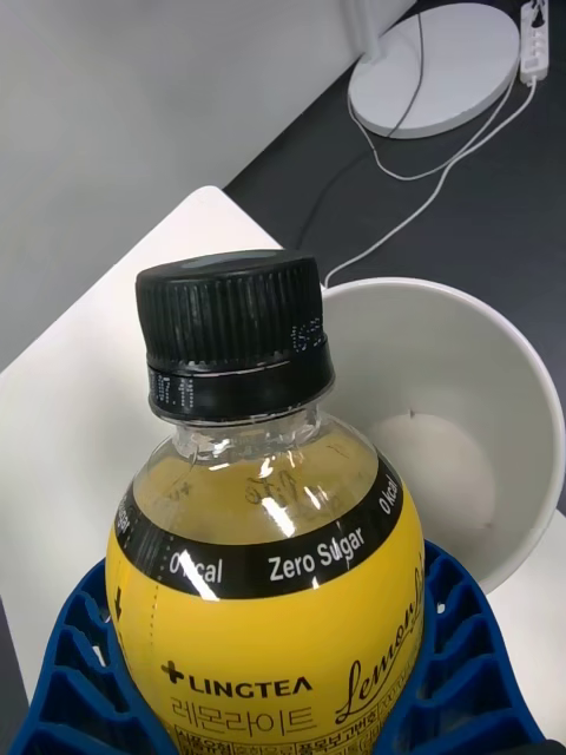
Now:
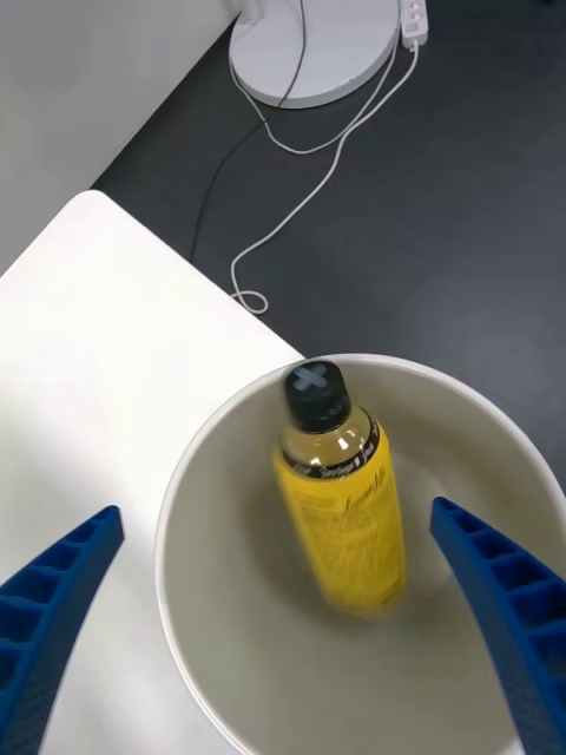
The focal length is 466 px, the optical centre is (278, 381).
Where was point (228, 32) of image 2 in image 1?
[350, 70]
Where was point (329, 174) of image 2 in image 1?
[431, 198]
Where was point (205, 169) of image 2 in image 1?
[313, 190]
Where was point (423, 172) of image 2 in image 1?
[528, 201]
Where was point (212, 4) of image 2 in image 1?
[338, 46]
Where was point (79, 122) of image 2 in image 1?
[208, 145]
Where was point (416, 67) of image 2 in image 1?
[532, 101]
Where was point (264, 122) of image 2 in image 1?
[373, 149]
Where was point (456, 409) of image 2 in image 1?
[483, 331]
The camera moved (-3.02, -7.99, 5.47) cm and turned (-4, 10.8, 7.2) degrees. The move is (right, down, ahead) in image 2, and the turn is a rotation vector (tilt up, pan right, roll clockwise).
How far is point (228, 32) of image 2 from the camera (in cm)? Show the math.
In image 1: (350, 70)
Lens distortion: too large to triangulate
Depth ≈ 165.1 cm
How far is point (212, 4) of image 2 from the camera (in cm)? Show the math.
In image 1: (338, 46)
Lens distortion: too large to triangulate
Depth ≈ 153.8 cm
